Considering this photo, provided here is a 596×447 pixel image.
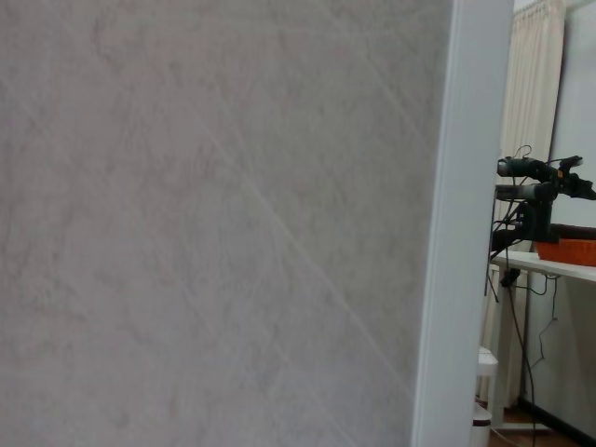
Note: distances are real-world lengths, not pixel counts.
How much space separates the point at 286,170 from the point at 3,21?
0.816 ft

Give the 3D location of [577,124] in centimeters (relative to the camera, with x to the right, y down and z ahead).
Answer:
(123.9, -45.5, 258.0)

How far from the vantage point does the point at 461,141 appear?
1.716 feet

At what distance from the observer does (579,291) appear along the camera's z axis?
2.406 meters

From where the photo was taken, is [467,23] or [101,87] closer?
[101,87]

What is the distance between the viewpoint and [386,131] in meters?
0.513

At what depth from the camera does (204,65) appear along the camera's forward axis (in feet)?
1.546

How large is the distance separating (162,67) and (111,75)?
0.134ft

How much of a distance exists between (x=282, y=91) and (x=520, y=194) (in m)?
1.294

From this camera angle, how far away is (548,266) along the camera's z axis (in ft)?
6.081

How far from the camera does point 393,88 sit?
20.11 inches

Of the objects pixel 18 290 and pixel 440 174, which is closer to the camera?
pixel 18 290

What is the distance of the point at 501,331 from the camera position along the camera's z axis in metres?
2.478

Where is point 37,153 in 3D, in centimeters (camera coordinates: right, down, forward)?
(-21.2, -5.7, 45.2)

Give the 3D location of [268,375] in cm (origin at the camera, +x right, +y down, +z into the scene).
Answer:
(-3.2, 13.7, 51.1)

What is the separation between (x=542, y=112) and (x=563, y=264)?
3.583ft

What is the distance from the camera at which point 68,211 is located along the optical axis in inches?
18.18

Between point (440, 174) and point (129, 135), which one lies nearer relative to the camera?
point (129, 135)

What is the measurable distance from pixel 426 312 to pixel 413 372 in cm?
6.0

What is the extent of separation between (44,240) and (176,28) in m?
0.203

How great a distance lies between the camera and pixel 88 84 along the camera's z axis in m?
0.454
